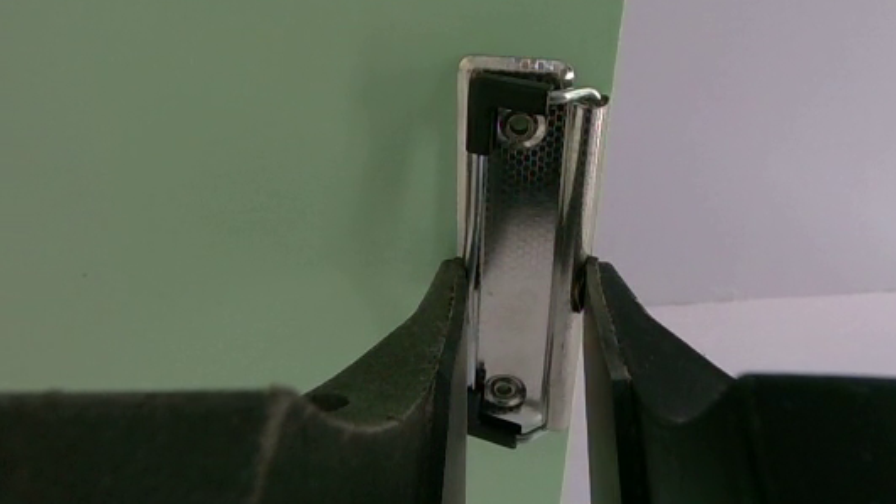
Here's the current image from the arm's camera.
Please work out how wide the metal clip at (532, 128) is.
2.8 centimeters.
Estimate the camera's range to the metal clip at (532, 128).
13.0 centimeters.
